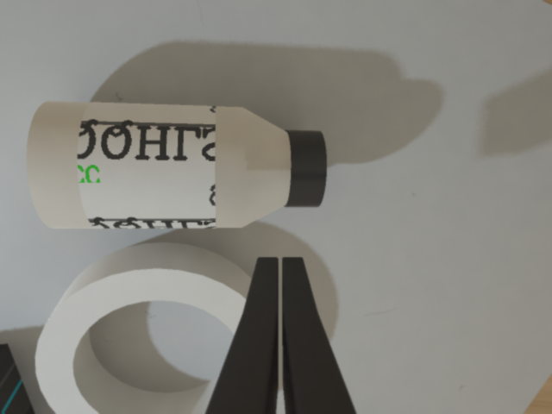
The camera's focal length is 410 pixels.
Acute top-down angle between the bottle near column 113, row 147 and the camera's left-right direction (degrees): 3
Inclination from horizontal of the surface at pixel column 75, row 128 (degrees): 48
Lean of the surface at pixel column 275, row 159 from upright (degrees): 52
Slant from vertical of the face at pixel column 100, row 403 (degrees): 0
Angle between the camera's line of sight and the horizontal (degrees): 67
